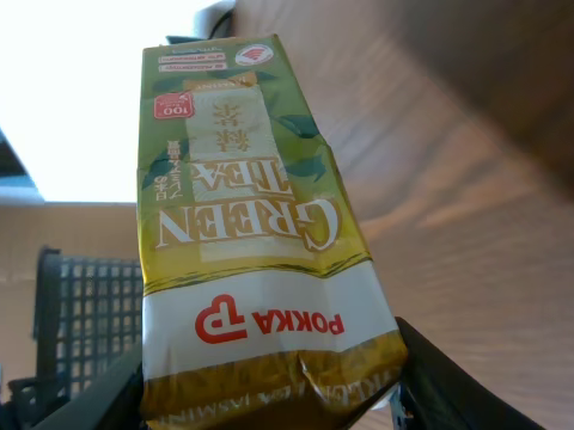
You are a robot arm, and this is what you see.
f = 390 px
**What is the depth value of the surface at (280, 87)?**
about 4.8 in

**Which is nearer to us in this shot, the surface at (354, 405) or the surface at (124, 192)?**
the surface at (354, 405)

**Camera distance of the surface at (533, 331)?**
about 5.2 in

